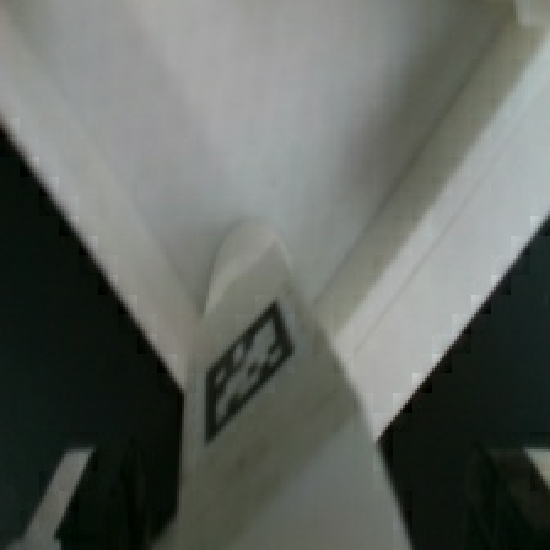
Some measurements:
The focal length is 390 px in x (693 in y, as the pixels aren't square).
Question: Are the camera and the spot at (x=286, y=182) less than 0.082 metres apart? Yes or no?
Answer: No

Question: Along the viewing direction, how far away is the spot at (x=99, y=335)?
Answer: 0.155 metres

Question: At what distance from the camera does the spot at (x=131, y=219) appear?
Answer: 0.140 metres

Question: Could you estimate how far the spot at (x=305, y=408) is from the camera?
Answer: 0.065 metres

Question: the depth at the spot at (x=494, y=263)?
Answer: 0.131 metres

